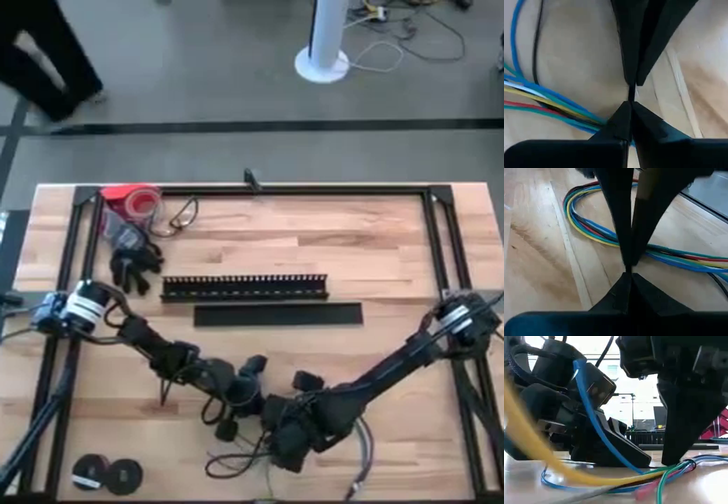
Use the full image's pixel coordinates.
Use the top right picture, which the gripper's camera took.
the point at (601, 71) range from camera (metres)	0.10
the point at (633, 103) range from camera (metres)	0.10
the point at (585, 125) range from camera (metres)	0.10
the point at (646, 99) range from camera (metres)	0.11
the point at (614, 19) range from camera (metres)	0.10
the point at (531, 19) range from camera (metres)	0.10
